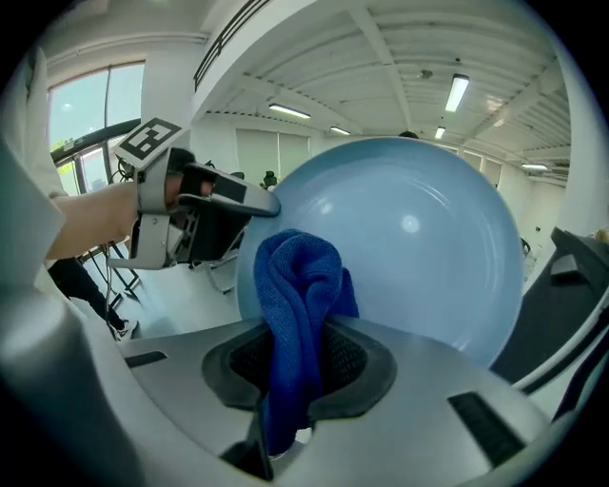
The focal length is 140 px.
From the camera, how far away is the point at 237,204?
0.426 feet

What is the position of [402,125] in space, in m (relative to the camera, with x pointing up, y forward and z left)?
(3.365, 2.968, -2.931)

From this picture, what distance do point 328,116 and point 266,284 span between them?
492.1 cm

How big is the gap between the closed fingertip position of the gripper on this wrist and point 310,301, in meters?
0.030

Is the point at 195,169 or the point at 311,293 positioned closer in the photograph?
the point at 311,293

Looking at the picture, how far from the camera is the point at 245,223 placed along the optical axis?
0.525 feet

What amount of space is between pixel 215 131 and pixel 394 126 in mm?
5184

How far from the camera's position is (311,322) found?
0.081m

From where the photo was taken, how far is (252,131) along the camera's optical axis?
11.945 ft

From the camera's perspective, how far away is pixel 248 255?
0.177 metres

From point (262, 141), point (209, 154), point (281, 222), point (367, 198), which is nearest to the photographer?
point (367, 198)

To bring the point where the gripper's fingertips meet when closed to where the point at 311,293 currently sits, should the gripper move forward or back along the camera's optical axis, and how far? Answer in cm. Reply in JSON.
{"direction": "back", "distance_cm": 2.0}

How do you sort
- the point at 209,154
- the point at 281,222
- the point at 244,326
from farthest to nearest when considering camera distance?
the point at 209,154 > the point at 281,222 > the point at 244,326

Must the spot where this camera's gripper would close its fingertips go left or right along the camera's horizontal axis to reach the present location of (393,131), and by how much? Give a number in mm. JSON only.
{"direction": "right", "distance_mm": 3074}

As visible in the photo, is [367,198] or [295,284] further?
[367,198]

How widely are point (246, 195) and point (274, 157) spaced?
5.297 meters

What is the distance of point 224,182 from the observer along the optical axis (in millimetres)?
121

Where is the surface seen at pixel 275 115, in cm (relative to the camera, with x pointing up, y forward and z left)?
(378.6, 348.6, 79.9)

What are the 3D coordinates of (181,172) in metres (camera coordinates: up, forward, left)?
(0.068, 0.110, 0.120)

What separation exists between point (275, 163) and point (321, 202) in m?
5.285

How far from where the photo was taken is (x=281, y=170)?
16.125 ft

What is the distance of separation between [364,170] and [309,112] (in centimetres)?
458.9

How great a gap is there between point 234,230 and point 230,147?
4.656 m

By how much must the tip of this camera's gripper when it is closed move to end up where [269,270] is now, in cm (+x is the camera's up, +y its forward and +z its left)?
(3.4, -1.8, 1.3)

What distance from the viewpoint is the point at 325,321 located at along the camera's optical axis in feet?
0.275

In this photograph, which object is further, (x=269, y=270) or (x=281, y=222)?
(x=281, y=222)

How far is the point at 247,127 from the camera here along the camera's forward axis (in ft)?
11.426
